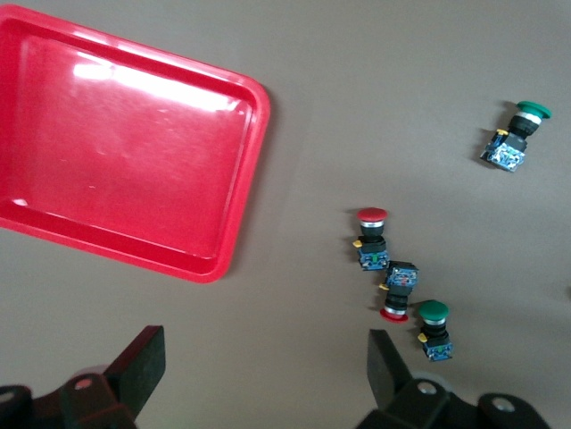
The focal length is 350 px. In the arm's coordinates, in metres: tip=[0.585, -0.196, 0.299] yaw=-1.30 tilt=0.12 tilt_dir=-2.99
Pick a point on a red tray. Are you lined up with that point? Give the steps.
Red tray: pixel (131, 140)
Going straight down, the gripper lands at: (283, 218)
Error right in the picture: about -0.192 m
Error up in the picture: about 0.105 m
Picture right, in the arm's axes = (cos(yaw), sin(yaw)) = (cos(-1.30), sin(-1.30)) = (0.267, -0.964)
Picture up, in the arm's axes = (-sin(yaw), cos(yaw)) = (0.964, 0.267)
Move = error right * picture right + error up * picture up = -0.192 * (0.267, -0.964) + 0.105 * (0.964, 0.267) = (0.050, 0.213) m
New position = tip + move = (0.585, -0.196) + (0.050, 0.213) = (0.635, 0.017) m
Length of the move = sqrt(0.050^2 + 0.213^2) = 0.219 m
Lined up (within 0.02 m)? 0.219 >= 0.02, so no
